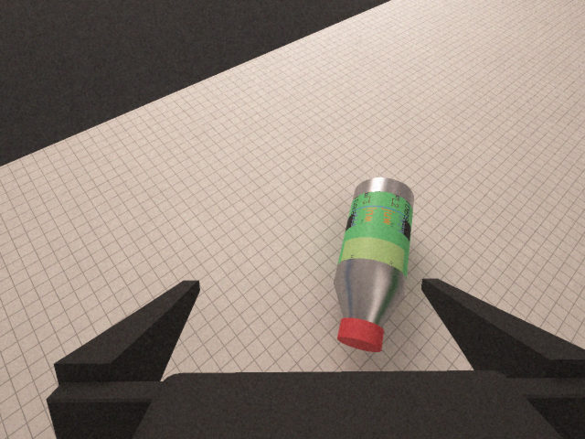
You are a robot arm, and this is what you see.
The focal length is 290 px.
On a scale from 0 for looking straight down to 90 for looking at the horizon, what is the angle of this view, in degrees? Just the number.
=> 31
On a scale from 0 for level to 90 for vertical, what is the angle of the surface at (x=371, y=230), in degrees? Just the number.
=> 22
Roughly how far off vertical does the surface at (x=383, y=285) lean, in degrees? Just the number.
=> 62
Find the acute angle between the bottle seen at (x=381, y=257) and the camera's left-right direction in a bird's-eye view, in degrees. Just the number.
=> 74
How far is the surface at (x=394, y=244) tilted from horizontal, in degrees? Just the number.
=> 19
